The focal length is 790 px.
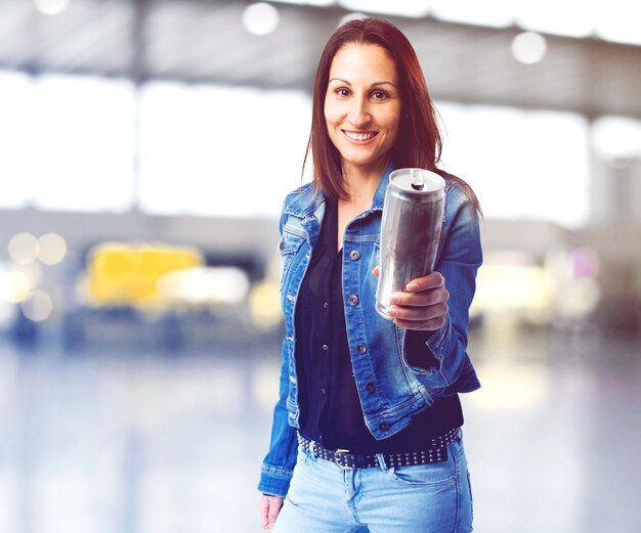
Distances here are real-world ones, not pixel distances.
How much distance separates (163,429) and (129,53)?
468 inches

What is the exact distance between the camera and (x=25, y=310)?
1387 cm

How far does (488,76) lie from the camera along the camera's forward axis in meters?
17.1

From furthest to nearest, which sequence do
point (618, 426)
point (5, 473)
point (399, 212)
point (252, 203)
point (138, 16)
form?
point (252, 203) → point (138, 16) → point (618, 426) → point (5, 473) → point (399, 212)

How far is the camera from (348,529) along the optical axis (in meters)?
1.31

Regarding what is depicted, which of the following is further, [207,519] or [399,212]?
[207,519]

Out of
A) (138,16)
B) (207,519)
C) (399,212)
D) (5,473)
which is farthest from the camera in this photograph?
(138,16)

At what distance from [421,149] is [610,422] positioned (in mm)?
5571

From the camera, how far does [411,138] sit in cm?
129

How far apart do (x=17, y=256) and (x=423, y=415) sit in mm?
14675

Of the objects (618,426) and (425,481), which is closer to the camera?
(425,481)

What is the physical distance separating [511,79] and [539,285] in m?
4.78

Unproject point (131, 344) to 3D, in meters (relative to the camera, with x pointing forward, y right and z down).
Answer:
(13.17, -3.15, 1.30)

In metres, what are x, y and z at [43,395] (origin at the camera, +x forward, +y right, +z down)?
(7.29, -2.56, 1.19)

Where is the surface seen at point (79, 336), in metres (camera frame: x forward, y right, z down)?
(13.60, -4.15, 1.20)

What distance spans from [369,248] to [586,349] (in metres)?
12.7

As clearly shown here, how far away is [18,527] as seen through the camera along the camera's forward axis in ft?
11.7

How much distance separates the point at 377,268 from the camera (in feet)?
3.48

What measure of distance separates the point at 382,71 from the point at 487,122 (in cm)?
1754

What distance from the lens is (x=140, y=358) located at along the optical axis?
35.7 ft

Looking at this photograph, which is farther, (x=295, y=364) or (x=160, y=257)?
(x=160, y=257)

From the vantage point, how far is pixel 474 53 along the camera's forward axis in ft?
51.3

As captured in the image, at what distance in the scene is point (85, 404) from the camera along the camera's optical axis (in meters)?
6.80
